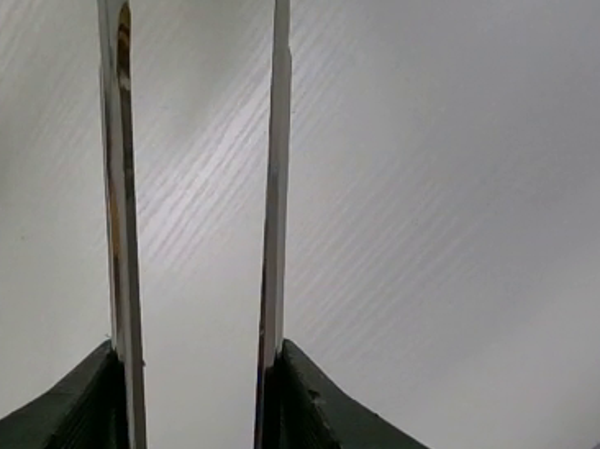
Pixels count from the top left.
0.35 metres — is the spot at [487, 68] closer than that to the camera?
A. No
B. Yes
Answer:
B
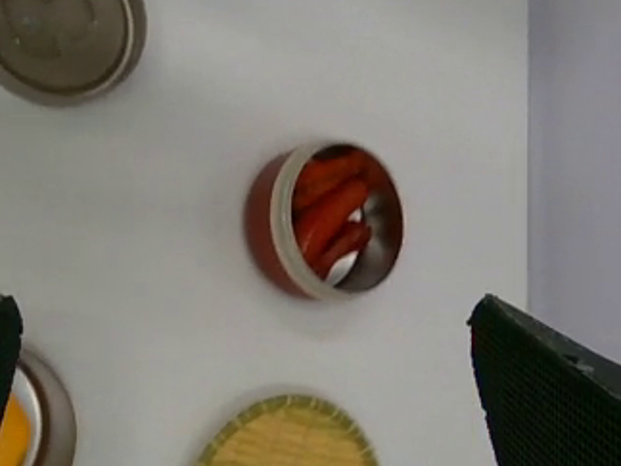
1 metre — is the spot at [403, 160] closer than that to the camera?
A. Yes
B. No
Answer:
A
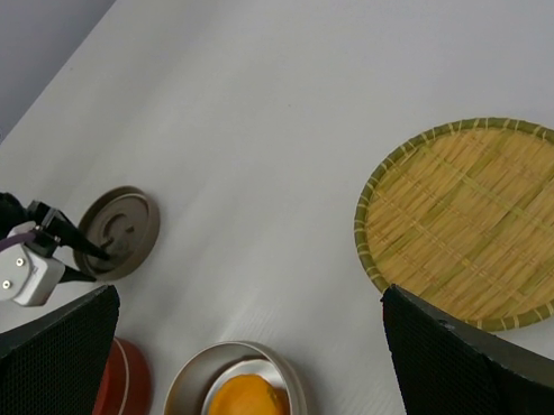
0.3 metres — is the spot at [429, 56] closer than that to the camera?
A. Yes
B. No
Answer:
B
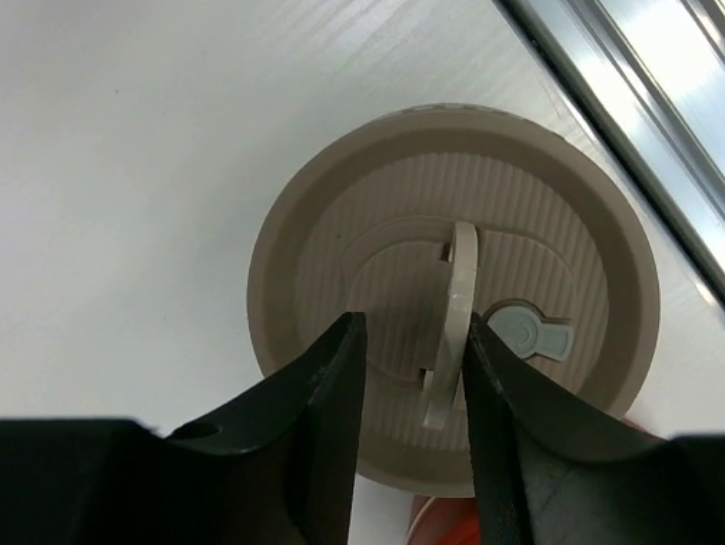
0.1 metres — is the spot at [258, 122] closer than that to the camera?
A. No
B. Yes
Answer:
A
